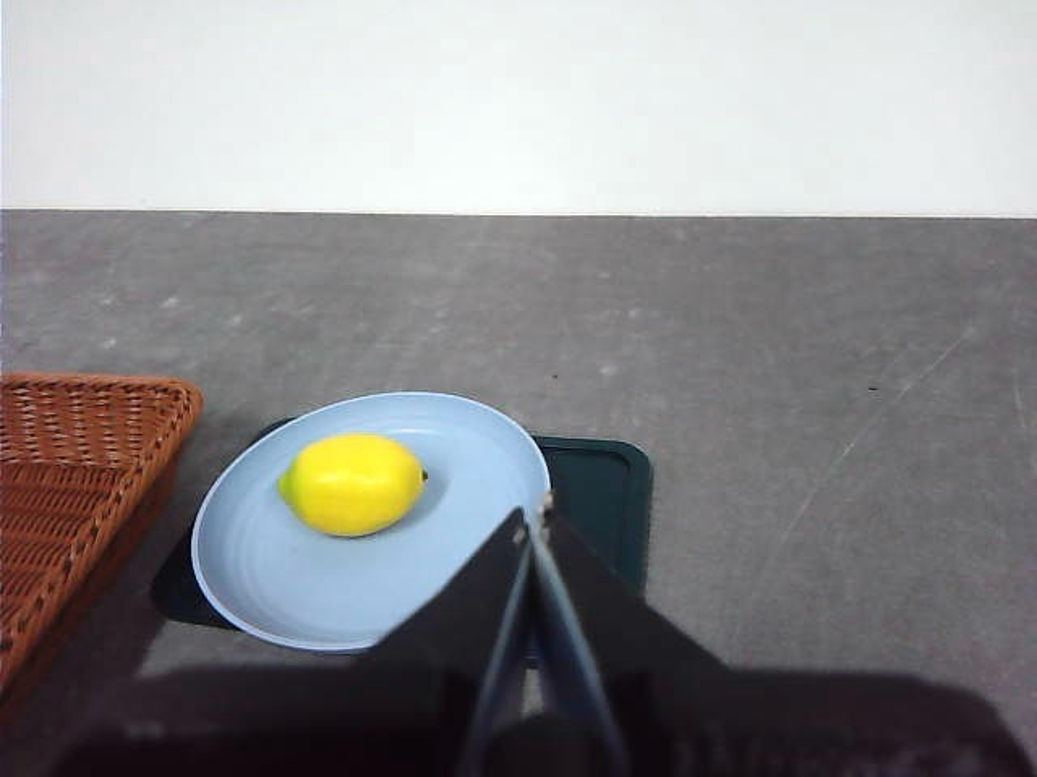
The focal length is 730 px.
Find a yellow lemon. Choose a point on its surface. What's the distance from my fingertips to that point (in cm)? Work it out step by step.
Where the fingertips would meet: at (537, 561), depth ≈ 12.3 cm
Yellow lemon: at (354, 484), depth ≈ 39.2 cm
Ahead = object depth − fingertip depth = 39.2 − 12.3 = 26.9 cm
Right of the fingertips ≈ -9.6 cm
Down from the fingertips ≈ 2.3 cm
Straight-line distance = √(ahead² + right² + down²) = √(26.9² + (-9.6)² + 2.3²) = 28.7 cm
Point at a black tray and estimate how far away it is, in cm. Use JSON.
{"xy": [608, 484], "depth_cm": 45.3}
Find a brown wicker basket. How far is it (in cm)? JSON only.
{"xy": [67, 471], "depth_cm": 47.4}
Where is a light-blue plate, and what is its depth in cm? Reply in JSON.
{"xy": [486, 455], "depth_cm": 46.3}
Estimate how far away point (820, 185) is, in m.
0.732
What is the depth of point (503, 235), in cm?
75.6
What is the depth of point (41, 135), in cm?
81.5
